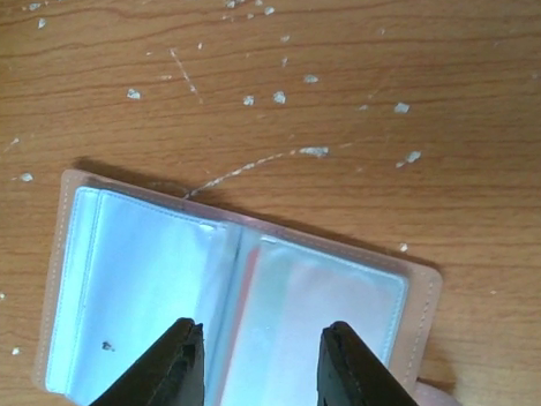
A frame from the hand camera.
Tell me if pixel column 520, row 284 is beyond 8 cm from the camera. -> yes
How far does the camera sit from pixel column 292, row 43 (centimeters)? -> 16.9 cm
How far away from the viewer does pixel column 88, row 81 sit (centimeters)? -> 19.5 cm
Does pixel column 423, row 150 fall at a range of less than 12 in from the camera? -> yes
